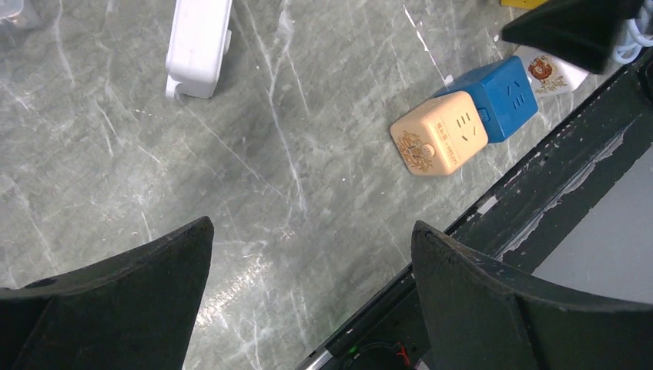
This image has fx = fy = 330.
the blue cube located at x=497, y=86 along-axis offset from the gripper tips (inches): 7
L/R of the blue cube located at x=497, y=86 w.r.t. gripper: right
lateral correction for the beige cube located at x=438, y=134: right
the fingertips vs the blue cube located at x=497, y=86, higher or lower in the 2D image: lower
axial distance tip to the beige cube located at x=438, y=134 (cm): 13
